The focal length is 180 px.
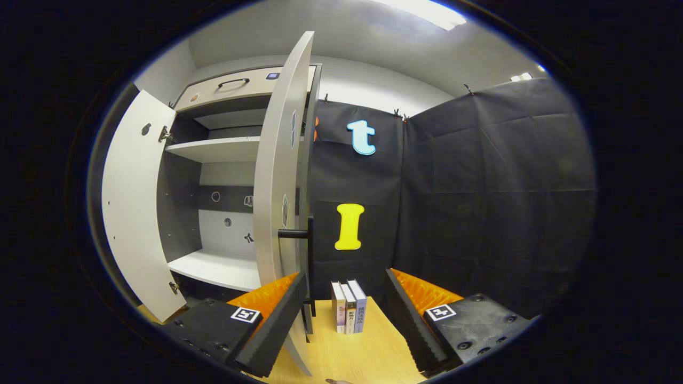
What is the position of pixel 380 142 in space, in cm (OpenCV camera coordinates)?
(25.7, -41.4, 107.6)

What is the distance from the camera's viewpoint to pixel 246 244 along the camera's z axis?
1.863 feet

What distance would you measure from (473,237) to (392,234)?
1.766 ft

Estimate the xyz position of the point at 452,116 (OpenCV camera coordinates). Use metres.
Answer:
(0.648, -0.539, 0.746)

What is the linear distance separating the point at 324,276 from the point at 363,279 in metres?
0.26

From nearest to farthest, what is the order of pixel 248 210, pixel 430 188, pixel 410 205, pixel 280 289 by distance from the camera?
1. pixel 280 289
2. pixel 248 210
3. pixel 430 188
4. pixel 410 205

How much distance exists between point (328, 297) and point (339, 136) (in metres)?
1.21

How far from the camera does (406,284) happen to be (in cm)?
10.7

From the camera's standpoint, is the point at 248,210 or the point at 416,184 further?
the point at 416,184

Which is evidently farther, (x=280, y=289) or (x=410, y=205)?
(x=410, y=205)

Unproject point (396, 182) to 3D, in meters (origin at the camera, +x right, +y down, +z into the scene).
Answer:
(0.353, -0.106, 1.079)

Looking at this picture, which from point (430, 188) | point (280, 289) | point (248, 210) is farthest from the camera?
point (430, 188)

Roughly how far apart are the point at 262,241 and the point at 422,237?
97.7 cm

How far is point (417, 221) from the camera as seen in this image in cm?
95.1

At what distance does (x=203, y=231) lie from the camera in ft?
1.74

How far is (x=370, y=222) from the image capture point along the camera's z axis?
1.03m

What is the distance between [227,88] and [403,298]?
2.159 feet

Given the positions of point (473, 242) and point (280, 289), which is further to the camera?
point (473, 242)

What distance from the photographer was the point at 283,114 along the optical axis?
128mm

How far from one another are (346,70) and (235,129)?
4.099ft

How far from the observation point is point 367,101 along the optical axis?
1.16m

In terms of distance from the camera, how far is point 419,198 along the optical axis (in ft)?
3.14

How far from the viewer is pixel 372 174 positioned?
104.9cm
